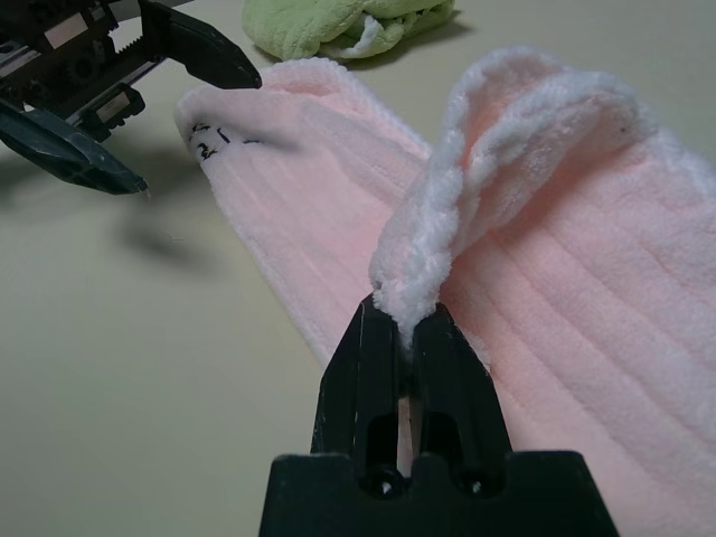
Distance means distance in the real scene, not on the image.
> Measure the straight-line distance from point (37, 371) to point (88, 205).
My estimate is 0.118 m.
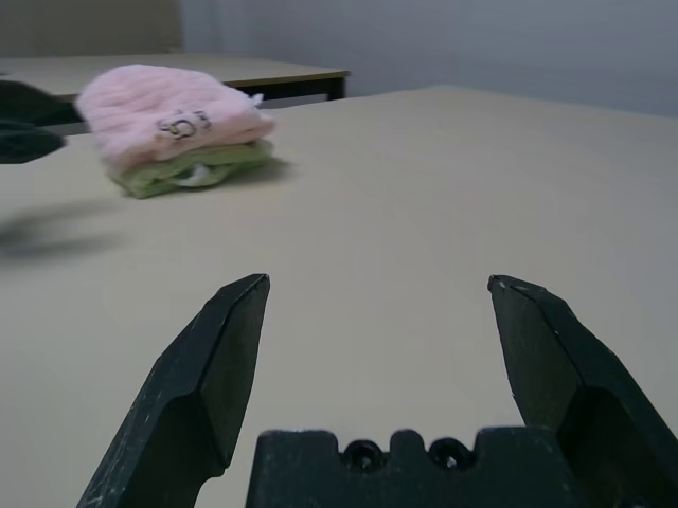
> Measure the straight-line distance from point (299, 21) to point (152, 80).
My estimate is 1.376 m.
